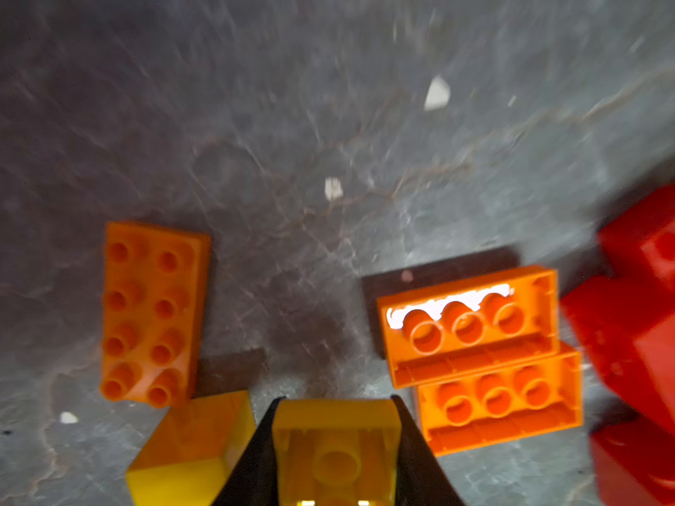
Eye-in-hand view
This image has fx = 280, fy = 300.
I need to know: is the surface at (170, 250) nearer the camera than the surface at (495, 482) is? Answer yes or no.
yes
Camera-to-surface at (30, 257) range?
Looking through the camera, the surface at (30, 257) is about 10.7 centimetres away.
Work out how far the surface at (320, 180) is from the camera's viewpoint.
The camera is separated from the surface at (320, 180) by 10.6 centimetres.
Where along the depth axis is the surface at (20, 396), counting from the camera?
From the look of it, the surface at (20, 396) is 11.8 centimetres from the camera.
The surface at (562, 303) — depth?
In this image, the depth of the surface at (562, 303) is roughly 11.9 centimetres.
